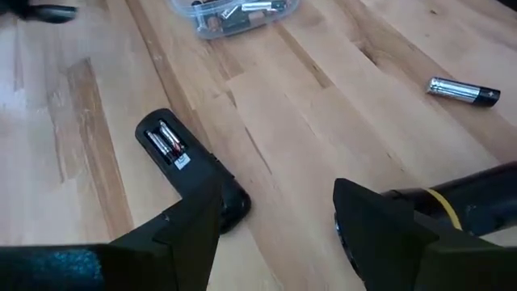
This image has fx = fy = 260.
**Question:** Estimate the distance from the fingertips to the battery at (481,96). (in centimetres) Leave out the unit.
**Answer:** 20.5

